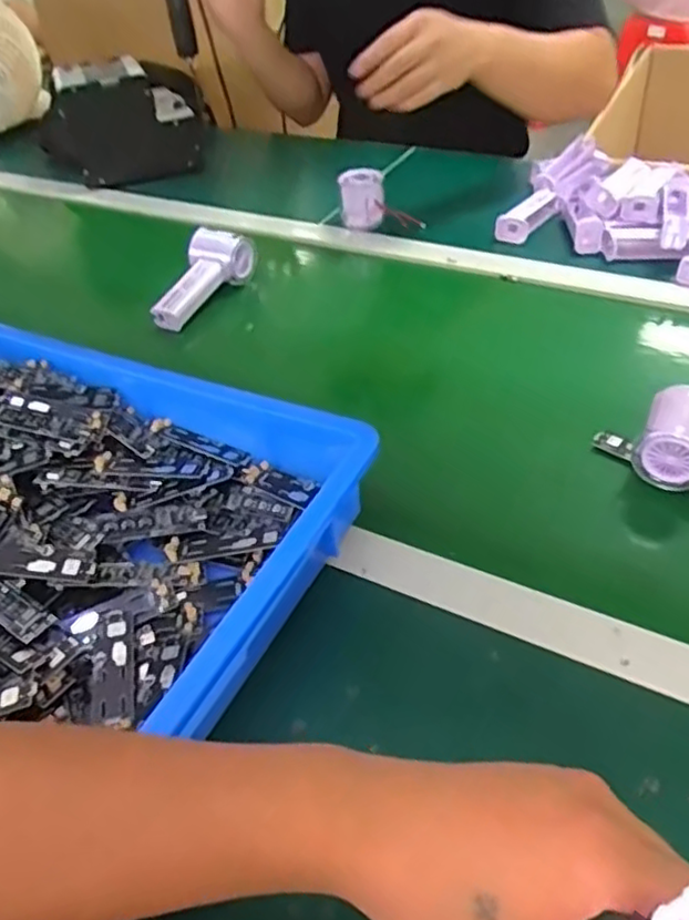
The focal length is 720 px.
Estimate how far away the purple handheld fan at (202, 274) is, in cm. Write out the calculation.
Opposite edges: (231, 232), (173, 332)
Physical size ≈ 12.9 cm
Size in the image = √((231 - 173)² + (332 - 232)²) = 116 px
Depth = focal length · physical size / size in the image = 720 · 12.9 / 116 = 80.1 cm
